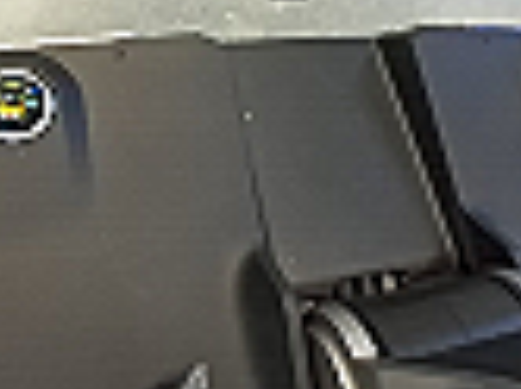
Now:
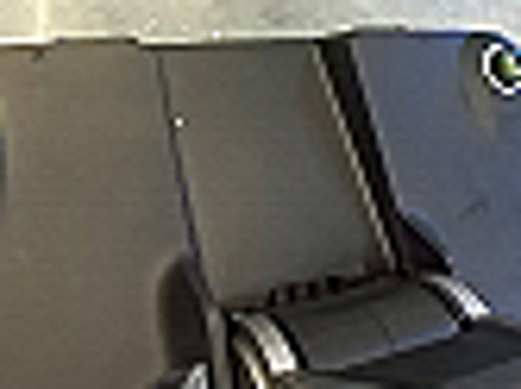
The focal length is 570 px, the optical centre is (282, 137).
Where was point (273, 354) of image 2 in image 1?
[354, 342]
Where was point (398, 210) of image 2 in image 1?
[461, 206]
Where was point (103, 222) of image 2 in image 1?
[182, 211]
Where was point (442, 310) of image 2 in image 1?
[513, 303]
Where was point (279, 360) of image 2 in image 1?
[360, 348]
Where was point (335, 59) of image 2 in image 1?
[398, 59]
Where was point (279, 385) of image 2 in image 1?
[361, 372]
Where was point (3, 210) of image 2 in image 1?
[89, 198]
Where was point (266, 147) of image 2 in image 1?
[331, 142]
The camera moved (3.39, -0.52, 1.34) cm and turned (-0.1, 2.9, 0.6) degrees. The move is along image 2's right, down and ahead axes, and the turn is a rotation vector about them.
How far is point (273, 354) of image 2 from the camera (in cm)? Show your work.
Same point in image 1: (354, 342)
Lens distortion: small
Without the rotation = (354, 342) rotated by (0.1, -2.9, -0.6) degrees = (327, 339)
Disparity in x = 327 - 273 = 54 px
Pixels from centre = 327 - 282 = 45 px
Depth = (focal length * move right - pixels from centre * move ahead) / disparity = (570 * 3.39 - 45 * 1.34) / 54 = (1932.3 - 60.3) / 54 = 1872 / 54 = 34.7 cm
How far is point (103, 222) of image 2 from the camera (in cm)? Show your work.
Same point in image 1: (182, 211)
Lens distortion: small
Without the rotation = (182, 211) rotated by (0.1, -2.9, -0.6) degrees = (153, 212)
Disparity in x = 153 - 103 = 50 px
Pixels from centre = 153 - 282 = -129 px
Depth = (focal length * move right - pixels from centre * move ahead) / disparity = (570 * 3.39 - (-129) * 1.34) / 50 = (1932.3 - (-172.86)) / 50 = 2105.16 / 50 = 42.1 cm
